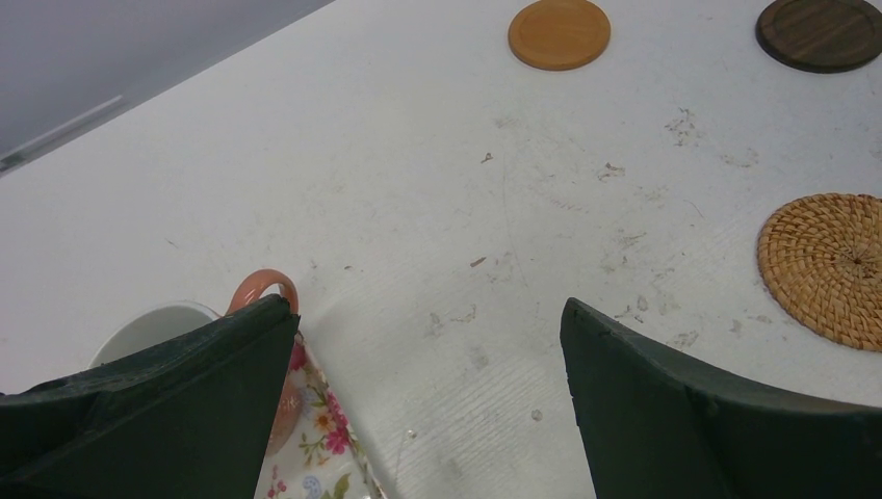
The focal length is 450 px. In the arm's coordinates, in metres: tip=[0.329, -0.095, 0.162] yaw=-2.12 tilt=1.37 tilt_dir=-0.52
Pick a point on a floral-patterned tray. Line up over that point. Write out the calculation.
Floral-patterned tray: at (319, 468)
Spot straight below the gripper: (468, 393)
Error right in the picture ≈ -0.093 m
Error up in the picture ≈ -0.043 m
Picture right, in the arm's axes = (cos(yaw), sin(yaw)) = (cos(-2.12), sin(-2.12)) = (-0.522, -0.853)
Picture up, in the arm's axes = (-sin(yaw), cos(yaw)) = (0.853, -0.522)
Move = error right · picture right + error up · picture up = -0.093 · (-0.522, -0.853) + (-0.043) · (0.853, -0.522) = (0.012, 0.102) m
Goal = tip + move = (0.329, -0.095) + (0.012, 0.102) = (0.341, 0.007) m
Length of the move = √(0.012² + 0.102²) = 0.103 m
Already lined up (within 0.02 m)? 0.103 ≥ 0.02, so no
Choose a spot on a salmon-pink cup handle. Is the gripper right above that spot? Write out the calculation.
Salmon-pink cup handle: at (264, 278)
Spot straight below the gripper: (468, 393)
Error right in the picture ≈ -0.106 m
Error up in the picture ≈ 0.051 m
Picture right, in the arm's axes = (cos(yaw), sin(yaw)) = (cos(-2.12), sin(-2.12)) = (-0.522, -0.853)
Picture up, in the arm's axes = (-sin(yaw), cos(yaw)) = (0.853, -0.522)
Move = error right · picture right + error up · picture up = -0.106 · (-0.522, -0.853) + 0.051 · (0.853, -0.522) = (0.099, 0.064) m
Goal = tip + move = (0.329, -0.095) + (0.099, 0.064) = (0.428, -0.031) m
Length of the move = √(0.099² + 0.064²) = 0.118 m
Lined up (within 0.02 m)? 0.118 ≥ 0.02, so no
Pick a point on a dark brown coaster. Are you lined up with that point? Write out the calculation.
Dark brown coaster: at (819, 35)
Spot straight below the gripper: (468, 393)
Error right in the picture ≈ 0.289 m
Error up in the picture ≈ 0.268 m
Picture right, in the arm's axes = (cos(yaw), sin(yaw)) = (cos(-2.12), sin(-2.12)) = (-0.522, -0.853)
Picture up, in the arm's axes = (-sin(yaw), cos(yaw)) = (0.853, -0.522)
Move = error right · picture right + error up · picture up = 0.289 · (-0.522, -0.853) + 0.268 · (0.853, -0.522) = (0.078, -0.386) m
Goal = tip + move = (0.329, -0.095) + (0.078, -0.386) = (0.407, -0.481) m
Length of the move = √(0.078² + (-0.386)²) = 0.394 m
Lined up (within 0.02 m)? 0.394 ≥ 0.02, so no
